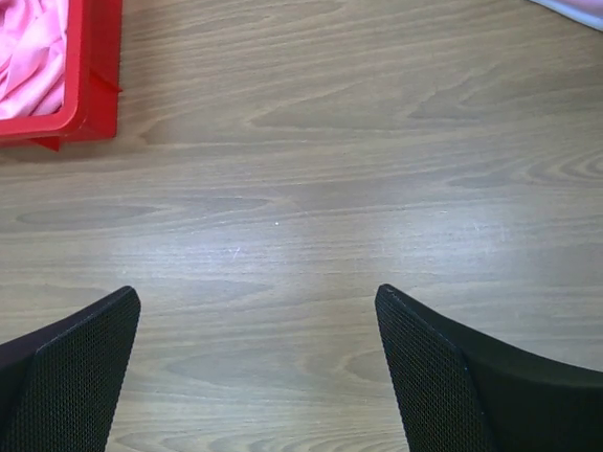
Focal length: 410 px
<question>Is the red tray @ (85, 116) closer to the right or left edge of the photo?</question>
<answer>Left.</answer>
<question>If a curtain were drawn across the photo starting from the right edge, would the red tray @ (85, 116) be hidden before the centre is?</question>
<answer>No.</answer>
